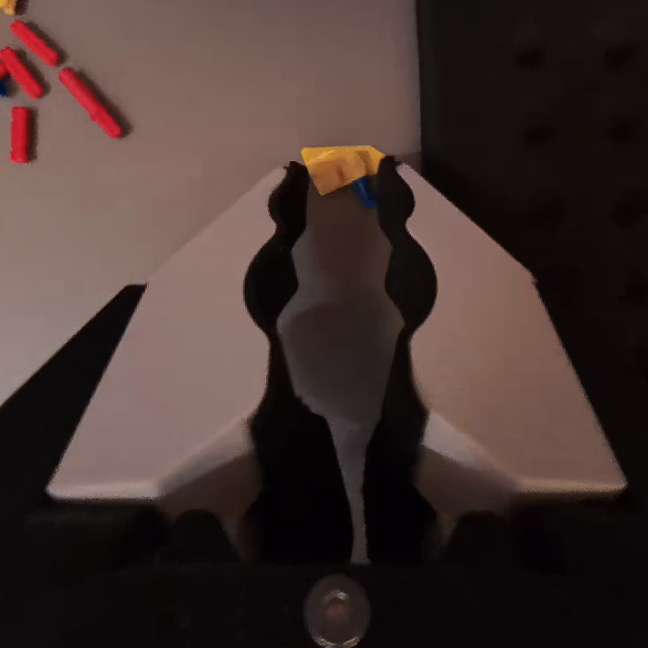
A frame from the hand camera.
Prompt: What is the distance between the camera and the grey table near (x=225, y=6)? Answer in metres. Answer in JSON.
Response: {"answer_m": 0.148}

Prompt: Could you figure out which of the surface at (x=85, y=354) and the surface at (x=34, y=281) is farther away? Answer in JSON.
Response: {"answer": "surface at (x=34, y=281)"}

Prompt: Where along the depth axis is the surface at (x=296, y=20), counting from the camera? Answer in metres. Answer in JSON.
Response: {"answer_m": 0.149}

